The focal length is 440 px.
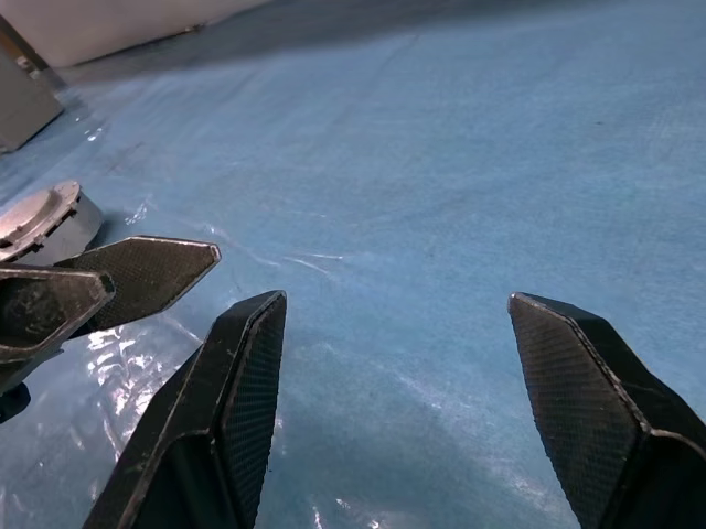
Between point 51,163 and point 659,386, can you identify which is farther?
point 51,163

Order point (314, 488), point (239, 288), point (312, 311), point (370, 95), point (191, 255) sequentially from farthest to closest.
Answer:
1. point (370, 95)
2. point (239, 288)
3. point (312, 311)
4. point (314, 488)
5. point (191, 255)

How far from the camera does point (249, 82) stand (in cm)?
48.3

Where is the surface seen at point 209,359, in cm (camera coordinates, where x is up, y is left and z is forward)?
(-1.5, 2.3, 7.2)

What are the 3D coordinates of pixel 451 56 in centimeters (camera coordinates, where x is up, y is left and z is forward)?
(16.8, -8.1, 34.1)

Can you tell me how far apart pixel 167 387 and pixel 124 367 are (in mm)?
192

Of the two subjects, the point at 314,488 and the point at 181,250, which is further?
the point at 314,488

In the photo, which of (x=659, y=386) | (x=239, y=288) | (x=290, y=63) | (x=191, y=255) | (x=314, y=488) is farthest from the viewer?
(x=290, y=63)

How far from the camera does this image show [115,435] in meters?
0.205

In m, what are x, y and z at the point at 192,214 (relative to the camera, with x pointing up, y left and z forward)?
(0.041, 0.115, 0.322)

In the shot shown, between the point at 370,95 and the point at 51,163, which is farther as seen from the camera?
the point at 51,163

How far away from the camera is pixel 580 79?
0.263 meters

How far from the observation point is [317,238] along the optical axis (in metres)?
0.244

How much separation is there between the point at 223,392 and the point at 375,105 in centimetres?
30.3

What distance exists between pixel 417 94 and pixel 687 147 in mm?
175

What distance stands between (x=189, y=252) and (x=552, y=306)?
0.095m

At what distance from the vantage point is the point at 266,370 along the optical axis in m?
0.084

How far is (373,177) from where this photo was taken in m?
0.264

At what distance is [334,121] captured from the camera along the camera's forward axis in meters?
0.337

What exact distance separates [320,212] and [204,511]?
0.208 meters

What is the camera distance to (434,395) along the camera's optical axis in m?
0.157

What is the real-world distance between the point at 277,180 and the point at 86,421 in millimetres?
183

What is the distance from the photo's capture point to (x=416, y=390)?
16.0cm
